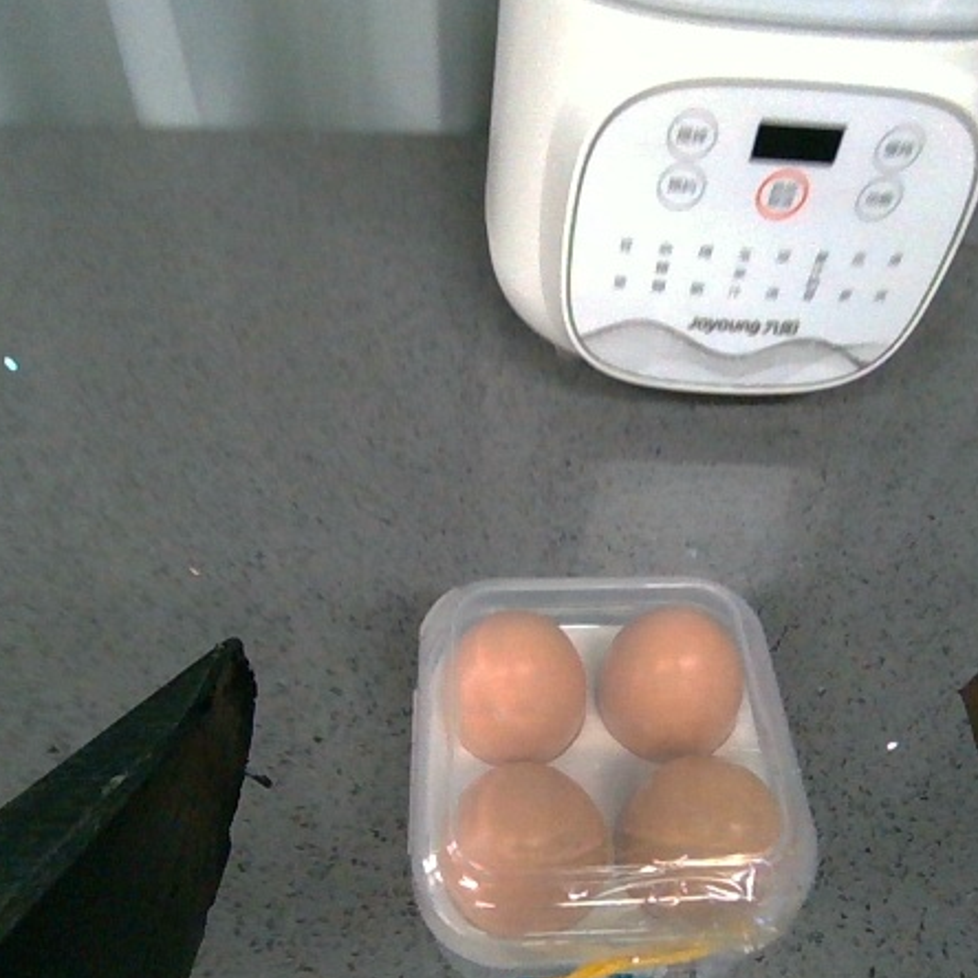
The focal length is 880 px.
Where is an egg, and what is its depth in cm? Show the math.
Pixel: (672, 672)
Edges: (658, 611), (680, 755)
Size in the image = √((680 - 658)² + (755 - 611)²) = 146 px
Physical size ≈ 3.9 cm
Distance = focal length × physical size / size in the image = 880 × 3.9 / 146 = 23.5 cm
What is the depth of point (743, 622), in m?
0.248
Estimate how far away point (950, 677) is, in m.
0.317
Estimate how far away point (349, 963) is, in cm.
23.6
